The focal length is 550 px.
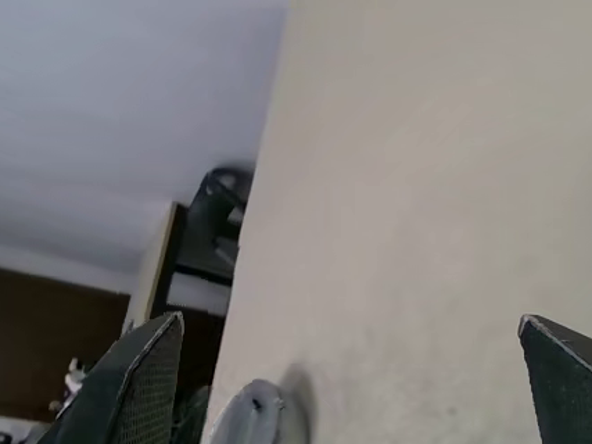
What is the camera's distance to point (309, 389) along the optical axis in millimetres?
379

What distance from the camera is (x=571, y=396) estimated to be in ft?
0.28

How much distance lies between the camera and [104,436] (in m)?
0.07

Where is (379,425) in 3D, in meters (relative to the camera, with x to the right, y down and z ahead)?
(0.045, 0.109, 0.287)

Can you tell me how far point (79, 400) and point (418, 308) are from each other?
23.1cm

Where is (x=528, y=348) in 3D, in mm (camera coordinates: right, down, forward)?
(44, 24, 101)

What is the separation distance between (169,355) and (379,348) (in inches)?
9.05

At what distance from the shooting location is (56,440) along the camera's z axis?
0.07m

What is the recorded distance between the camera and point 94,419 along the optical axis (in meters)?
0.07

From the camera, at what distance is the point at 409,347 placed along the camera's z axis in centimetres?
28.2

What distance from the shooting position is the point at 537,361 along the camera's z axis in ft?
0.32

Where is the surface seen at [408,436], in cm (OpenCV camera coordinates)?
(5.5, 10.4, 26.0)

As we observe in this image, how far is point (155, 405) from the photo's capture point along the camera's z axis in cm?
8.5

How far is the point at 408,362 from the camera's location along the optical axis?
278mm

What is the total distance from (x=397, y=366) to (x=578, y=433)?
0.692ft
